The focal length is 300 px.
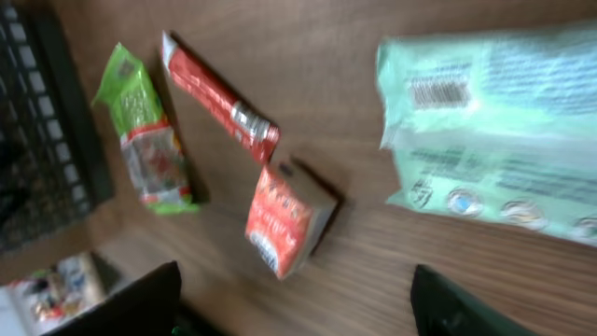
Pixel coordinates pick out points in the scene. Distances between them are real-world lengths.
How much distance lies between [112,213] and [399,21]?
63.2 cm

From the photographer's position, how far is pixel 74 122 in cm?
48.0

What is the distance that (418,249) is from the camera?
0.574 ft

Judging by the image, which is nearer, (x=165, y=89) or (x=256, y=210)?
(x=256, y=210)

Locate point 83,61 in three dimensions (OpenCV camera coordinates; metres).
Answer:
(-0.313, -0.156, 0.442)

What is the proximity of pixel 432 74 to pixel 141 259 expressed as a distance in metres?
0.592

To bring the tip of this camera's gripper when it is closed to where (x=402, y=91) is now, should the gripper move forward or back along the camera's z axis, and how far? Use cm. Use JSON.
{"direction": "forward", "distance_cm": 4.5}

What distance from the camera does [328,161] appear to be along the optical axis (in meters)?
0.199

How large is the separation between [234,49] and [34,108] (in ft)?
1.323

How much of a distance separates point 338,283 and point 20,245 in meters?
0.514

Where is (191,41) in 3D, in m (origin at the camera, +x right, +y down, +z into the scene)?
(-0.088, -0.107, 0.256)

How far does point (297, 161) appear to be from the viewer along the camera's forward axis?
8.54 inches

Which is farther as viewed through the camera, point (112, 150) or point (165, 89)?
point (112, 150)

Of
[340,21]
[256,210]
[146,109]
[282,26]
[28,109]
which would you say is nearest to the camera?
[340,21]

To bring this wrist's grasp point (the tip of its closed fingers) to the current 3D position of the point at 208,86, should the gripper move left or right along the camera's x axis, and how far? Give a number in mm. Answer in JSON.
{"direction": "left", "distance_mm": 70}

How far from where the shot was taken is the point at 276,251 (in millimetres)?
213

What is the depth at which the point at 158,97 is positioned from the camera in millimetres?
311

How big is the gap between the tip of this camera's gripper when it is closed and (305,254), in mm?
124

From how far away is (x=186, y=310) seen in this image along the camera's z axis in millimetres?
461

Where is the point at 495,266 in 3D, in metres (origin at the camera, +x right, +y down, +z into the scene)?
(0.100, 0.050, 0.149)

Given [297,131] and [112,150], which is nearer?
[297,131]

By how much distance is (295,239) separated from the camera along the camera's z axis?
0.648 feet

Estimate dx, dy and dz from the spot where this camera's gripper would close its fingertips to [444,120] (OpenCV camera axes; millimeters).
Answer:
(65, -55, 36)

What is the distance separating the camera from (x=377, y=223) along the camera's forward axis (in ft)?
0.618

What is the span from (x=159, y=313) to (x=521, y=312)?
16.6 centimetres

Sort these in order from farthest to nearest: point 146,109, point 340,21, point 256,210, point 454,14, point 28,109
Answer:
point 28,109 > point 146,109 > point 256,210 > point 340,21 > point 454,14

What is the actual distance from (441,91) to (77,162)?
0.556 m
